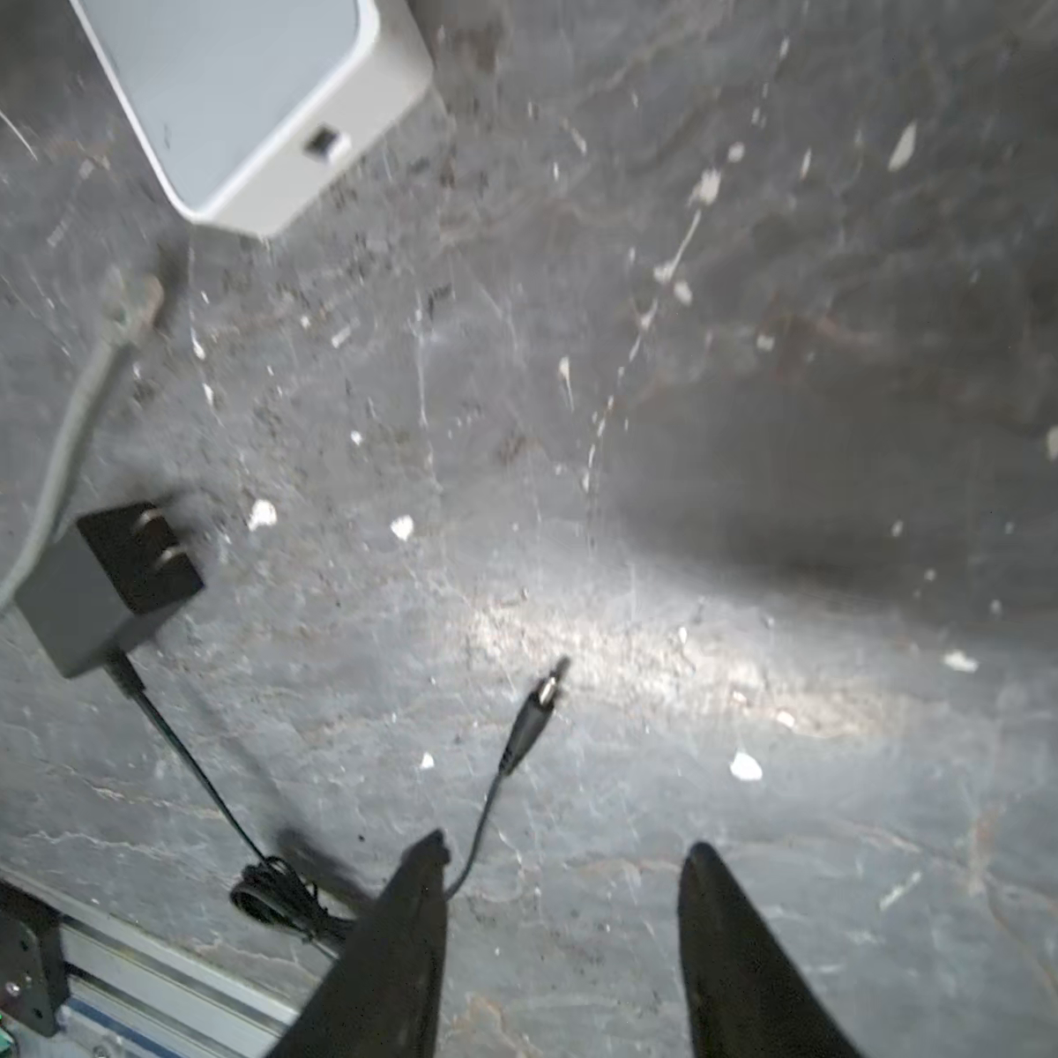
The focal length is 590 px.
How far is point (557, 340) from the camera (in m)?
0.146
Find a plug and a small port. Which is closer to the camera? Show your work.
Plug: at (115, 575), depth ≈ 18.4 cm
Small port: at (326, 145), depth ≈ 14.5 cm
Depths: 14.5 < 18.4
Answer: small port
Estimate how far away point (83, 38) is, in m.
0.171
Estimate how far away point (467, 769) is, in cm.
18.4
